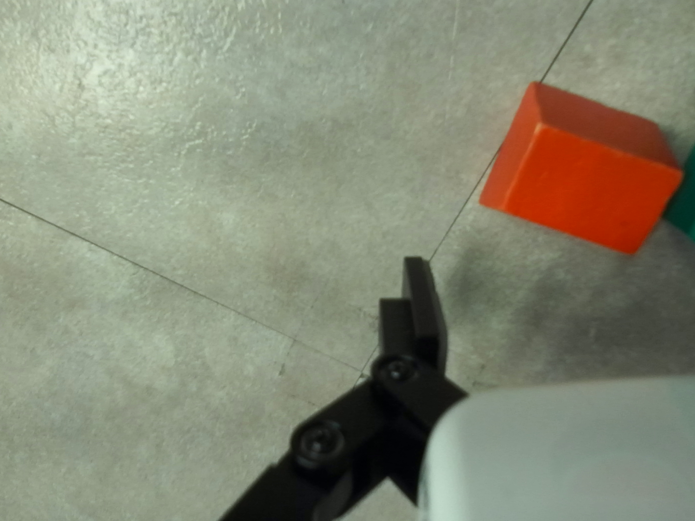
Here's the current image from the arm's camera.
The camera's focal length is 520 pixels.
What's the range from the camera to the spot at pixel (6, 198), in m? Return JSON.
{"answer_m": 0.192}
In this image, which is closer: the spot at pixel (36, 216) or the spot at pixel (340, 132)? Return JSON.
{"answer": "spot at pixel (340, 132)"}
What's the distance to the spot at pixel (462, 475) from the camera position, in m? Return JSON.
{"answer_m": 0.069}
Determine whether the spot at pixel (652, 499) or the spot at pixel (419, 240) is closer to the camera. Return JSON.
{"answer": "spot at pixel (652, 499)"}
